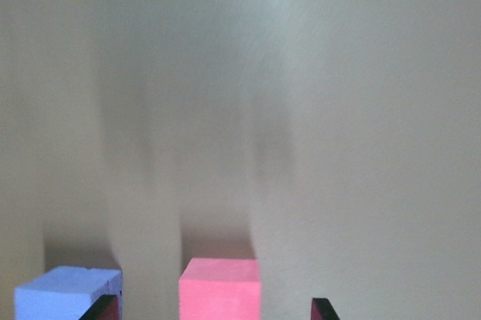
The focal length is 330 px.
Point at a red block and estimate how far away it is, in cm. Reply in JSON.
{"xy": [219, 289], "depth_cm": 23.4}
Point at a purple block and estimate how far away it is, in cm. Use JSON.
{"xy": [51, 301], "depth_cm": 24.2}
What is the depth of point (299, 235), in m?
0.291
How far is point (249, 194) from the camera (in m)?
0.291
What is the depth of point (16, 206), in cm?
30.0
